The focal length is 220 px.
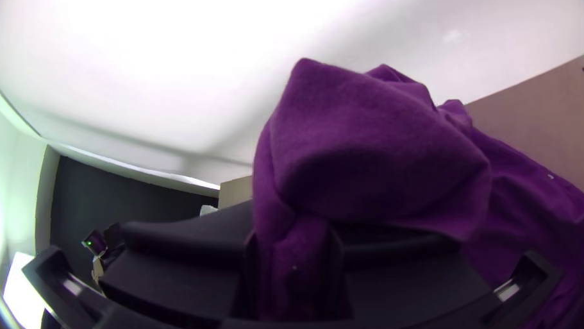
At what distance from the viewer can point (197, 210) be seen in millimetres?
1770

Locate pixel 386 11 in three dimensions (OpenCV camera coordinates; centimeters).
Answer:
(11.8, -18.6, 20.4)

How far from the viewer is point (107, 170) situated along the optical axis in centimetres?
127.9

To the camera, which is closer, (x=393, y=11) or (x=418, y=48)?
(x=393, y=11)

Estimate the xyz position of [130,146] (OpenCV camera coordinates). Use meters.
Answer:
(-0.696, -0.056, 0.761)

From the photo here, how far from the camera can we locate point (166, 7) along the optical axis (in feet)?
0.647

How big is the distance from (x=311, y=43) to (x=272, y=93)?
149 mm

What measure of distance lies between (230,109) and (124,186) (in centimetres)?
161.0

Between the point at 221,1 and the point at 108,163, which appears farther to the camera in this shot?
the point at 108,163

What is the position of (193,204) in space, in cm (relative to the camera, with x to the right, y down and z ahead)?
(-85.2, 36.2, 176.1)

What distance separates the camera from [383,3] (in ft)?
0.639

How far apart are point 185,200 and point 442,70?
1923mm

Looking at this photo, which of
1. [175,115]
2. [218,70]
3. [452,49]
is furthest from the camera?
[175,115]

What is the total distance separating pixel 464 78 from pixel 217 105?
0.512 meters

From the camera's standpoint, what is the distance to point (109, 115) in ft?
1.624

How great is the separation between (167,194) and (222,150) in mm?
1246

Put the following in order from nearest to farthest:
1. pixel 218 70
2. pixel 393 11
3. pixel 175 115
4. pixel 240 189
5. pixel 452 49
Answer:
pixel 393 11 → pixel 452 49 → pixel 218 70 → pixel 175 115 → pixel 240 189

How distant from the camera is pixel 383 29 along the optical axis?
0.235 m

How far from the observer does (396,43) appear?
255 mm

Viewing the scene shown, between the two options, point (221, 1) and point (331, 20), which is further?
point (331, 20)

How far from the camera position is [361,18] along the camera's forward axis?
22.3 centimetres

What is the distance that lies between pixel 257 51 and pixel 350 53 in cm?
14.0

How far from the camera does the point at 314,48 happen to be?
0.286m
